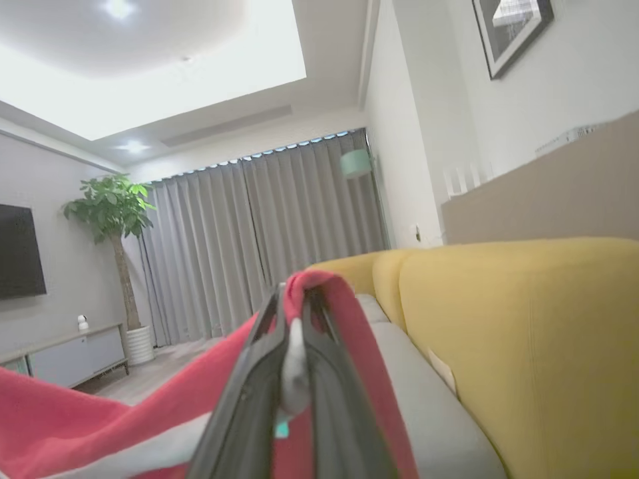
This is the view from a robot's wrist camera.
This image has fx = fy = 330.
Along the depth axis, the surface at (35, 244) lies beyond the surface at (562, 27) by 1.32 metres.
The actual distance between the surface at (271, 266) and the surface at (514, 24) is close to 3.08 metres.
Measured from the camera, the surface at (271, 266) is 3.88 metres away.
